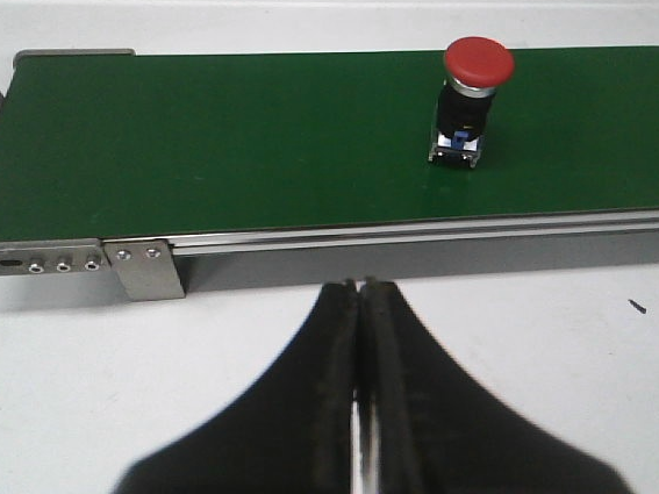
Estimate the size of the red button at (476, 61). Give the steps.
Physical span ≈ 3.5 cm
Endpoints: (445, 61), (513, 61)
Span in pixels = 513 - 445 = 68 px
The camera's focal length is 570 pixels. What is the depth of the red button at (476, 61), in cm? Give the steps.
Depth = focal length · physical span / span in pixels = 570 · 3.5 / 68 = 29.3 cm
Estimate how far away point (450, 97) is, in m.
0.313
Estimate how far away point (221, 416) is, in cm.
6.9
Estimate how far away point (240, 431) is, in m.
0.066
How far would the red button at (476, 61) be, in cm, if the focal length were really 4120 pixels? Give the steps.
Depth = focal length · physical span / span in pixels = 4120 · 3.5 / 68 = 212.1 cm
